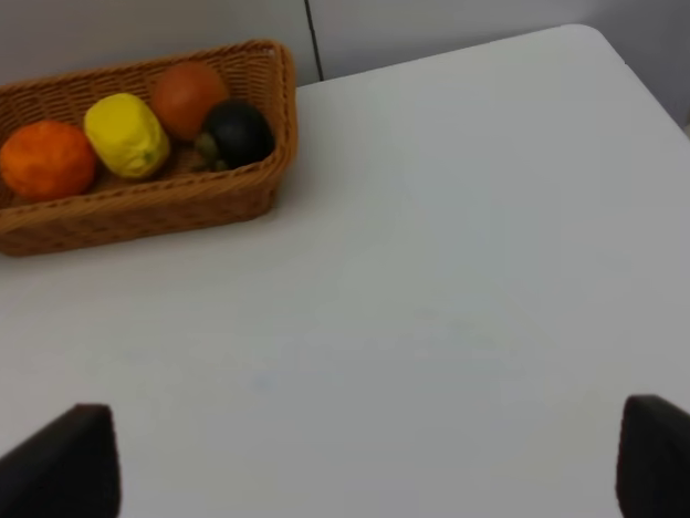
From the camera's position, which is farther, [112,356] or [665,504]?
[112,356]

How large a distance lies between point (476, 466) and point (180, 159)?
0.366 m

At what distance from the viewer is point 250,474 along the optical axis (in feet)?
1.300

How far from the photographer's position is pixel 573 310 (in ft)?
1.431

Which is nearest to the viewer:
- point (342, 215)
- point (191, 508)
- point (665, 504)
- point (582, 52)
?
point (665, 504)

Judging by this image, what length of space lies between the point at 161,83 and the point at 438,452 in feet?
1.250

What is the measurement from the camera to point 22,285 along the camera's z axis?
1.751 feet

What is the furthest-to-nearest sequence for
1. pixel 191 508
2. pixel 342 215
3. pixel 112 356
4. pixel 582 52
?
1. pixel 582 52
2. pixel 342 215
3. pixel 112 356
4. pixel 191 508

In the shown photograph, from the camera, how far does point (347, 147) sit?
1.919ft

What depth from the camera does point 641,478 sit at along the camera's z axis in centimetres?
11.0

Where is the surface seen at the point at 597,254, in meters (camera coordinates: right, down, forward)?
(0.175, -0.003, 0.464)

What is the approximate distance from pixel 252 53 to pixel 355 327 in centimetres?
28.8

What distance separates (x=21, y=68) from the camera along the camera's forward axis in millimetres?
622

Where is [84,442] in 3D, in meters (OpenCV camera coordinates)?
(-0.041, 0.029, 0.106)

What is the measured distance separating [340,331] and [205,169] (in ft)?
0.610

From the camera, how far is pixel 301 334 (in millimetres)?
458

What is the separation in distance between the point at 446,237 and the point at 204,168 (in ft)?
0.665

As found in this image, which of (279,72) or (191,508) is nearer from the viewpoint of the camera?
(191,508)

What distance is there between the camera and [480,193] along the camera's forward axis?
0.522 meters

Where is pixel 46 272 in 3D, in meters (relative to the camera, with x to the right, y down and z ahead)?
(-0.239, 0.011, 0.539)

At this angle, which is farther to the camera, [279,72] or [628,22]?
[628,22]

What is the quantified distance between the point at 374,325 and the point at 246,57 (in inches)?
11.59

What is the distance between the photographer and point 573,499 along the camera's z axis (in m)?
0.358
